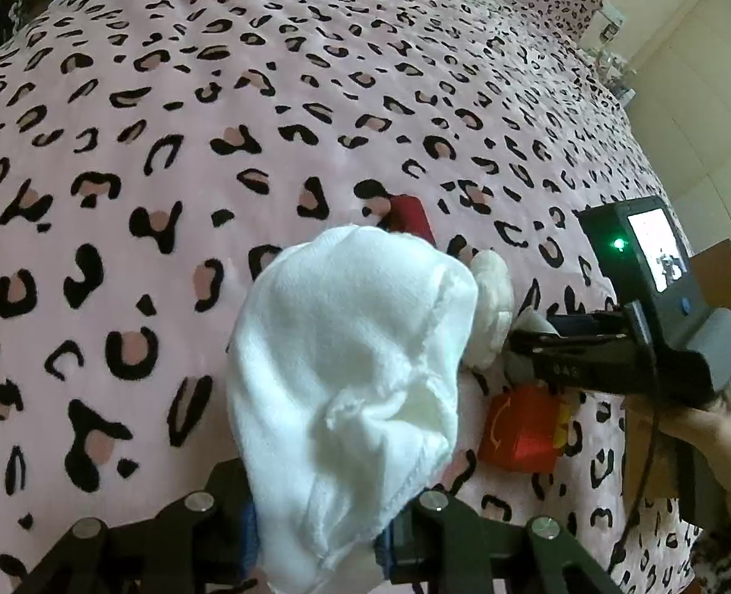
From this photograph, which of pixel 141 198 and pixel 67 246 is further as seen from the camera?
pixel 141 198

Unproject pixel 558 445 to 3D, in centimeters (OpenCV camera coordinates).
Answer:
(14.1, 10.0, 23.0)

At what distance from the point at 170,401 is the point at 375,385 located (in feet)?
0.530

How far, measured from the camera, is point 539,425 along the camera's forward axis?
229 mm

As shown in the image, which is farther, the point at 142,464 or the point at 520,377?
the point at 520,377

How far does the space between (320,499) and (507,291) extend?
189mm

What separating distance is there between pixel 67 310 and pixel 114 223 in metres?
0.068

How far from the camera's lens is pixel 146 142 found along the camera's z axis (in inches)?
9.45

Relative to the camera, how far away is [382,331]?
0.283 ft

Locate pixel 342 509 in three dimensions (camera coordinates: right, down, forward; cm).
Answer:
(-0.4, 4.9, 7.8)

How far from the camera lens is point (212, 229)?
237mm

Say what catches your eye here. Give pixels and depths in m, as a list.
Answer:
- white cloth (345,376): 0.086 m
- red toy (520,428): 0.226 m
- bed cover (143,167): 0.232 m

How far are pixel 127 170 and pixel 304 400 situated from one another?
0.794 ft

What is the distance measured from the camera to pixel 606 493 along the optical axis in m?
0.289

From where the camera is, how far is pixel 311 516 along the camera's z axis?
7.8 centimetres

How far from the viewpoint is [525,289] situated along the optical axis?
32.3cm

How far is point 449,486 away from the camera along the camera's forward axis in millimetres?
235

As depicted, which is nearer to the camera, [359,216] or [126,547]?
[126,547]
